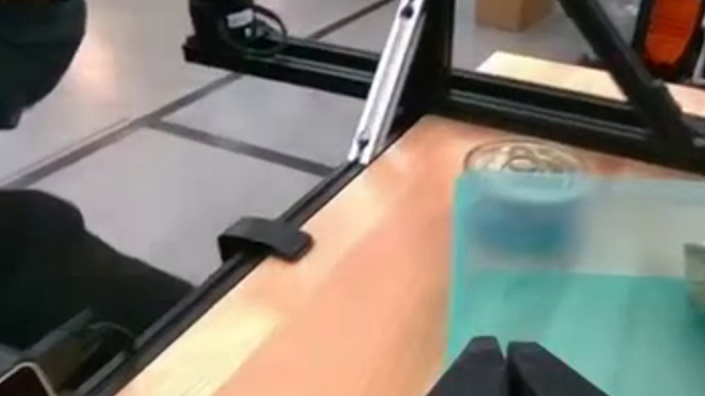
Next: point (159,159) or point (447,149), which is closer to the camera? point (447,149)
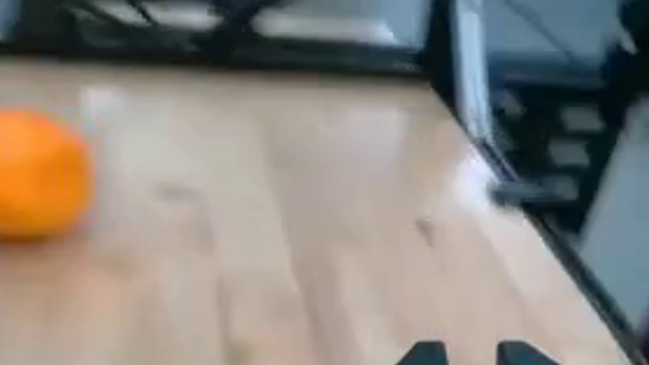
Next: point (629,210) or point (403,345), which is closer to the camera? point (403,345)
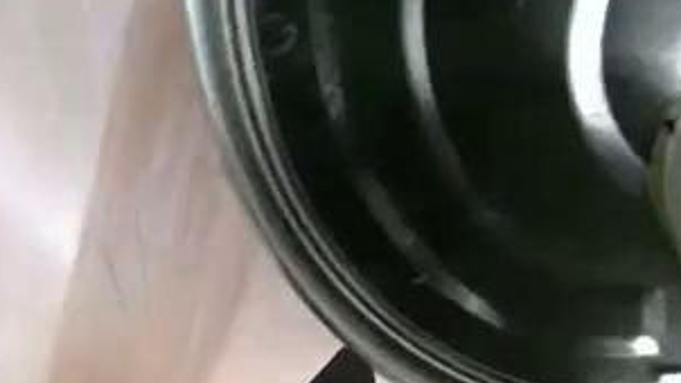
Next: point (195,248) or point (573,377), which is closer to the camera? point (573,377)
